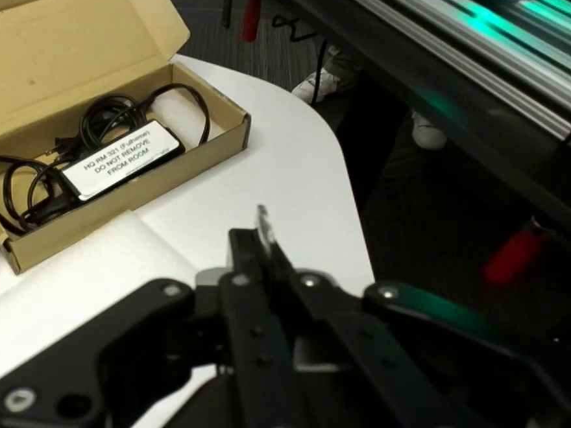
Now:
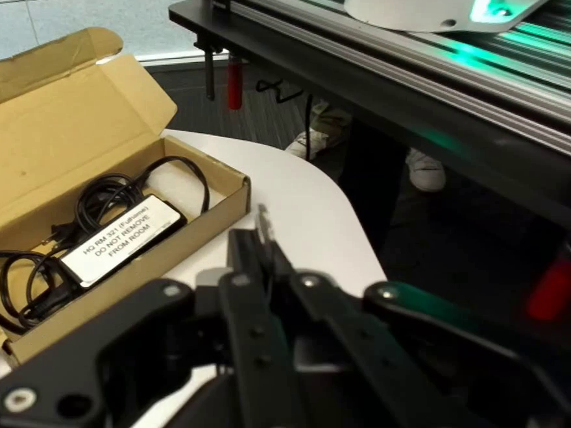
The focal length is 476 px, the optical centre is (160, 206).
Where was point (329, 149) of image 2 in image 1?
[337, 94]
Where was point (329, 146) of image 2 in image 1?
[339, 90]
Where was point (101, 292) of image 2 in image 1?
[97, 207]
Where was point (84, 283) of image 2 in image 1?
[81, 196]
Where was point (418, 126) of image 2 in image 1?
[420, 86]
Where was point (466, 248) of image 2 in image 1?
[450, 208]
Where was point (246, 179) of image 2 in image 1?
[247, 116]
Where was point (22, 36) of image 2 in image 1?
out of view
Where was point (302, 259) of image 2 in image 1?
[287, 199]
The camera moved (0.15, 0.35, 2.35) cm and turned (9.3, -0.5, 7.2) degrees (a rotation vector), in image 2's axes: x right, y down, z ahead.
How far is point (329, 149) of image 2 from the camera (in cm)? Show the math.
In image 1: (337, 94)
Lens distortion: small
Corrected for the turn = (337, 94) rotated by (-9.3, 0.5, -7.2) degrees = (326, 152)
Parallax in x = 326 - 329 = -3 px, too small to triangulate
Estimated depth ≈ 180.9 cm
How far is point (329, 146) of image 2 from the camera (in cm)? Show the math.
In image 1: (339, 90)
Lens distortion: small
Corrected for the turn = (339, 90) rotated by (-9.3, 0.5, -7.2) degrees = (328, 148)
Parallax in y = 148 - 146 = 2 px, too small to triangulate
Estimated depth ≈ 180.8 cm
